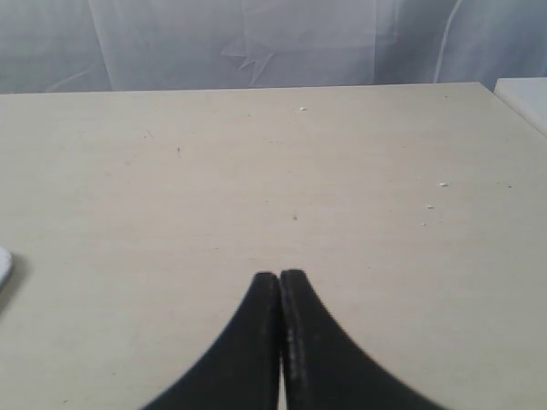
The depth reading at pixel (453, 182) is 48cm.
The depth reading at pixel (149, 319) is 33cm.
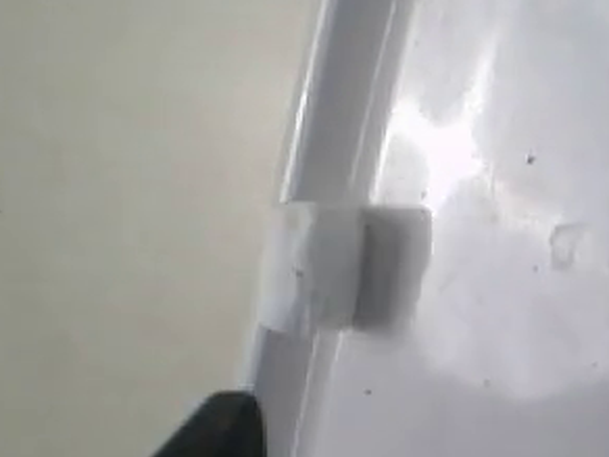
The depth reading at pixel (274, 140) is 23cm.
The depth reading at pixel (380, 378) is 21cm.
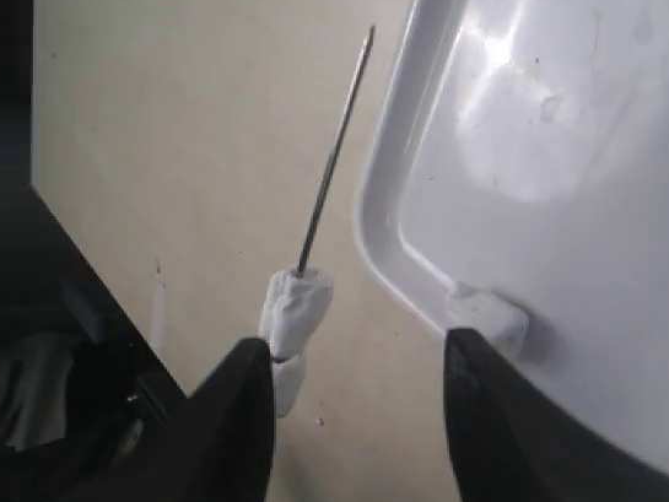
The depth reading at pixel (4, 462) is 39cm.
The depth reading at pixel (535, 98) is 20cm.
